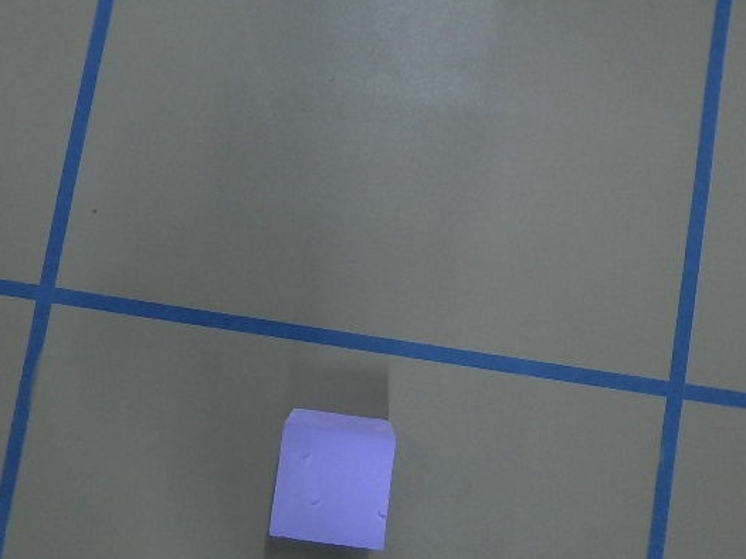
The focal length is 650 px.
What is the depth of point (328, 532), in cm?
34.3
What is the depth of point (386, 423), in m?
0.390
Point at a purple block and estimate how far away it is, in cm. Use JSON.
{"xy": [332, 494], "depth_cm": 34.5}
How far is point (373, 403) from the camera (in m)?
0.407
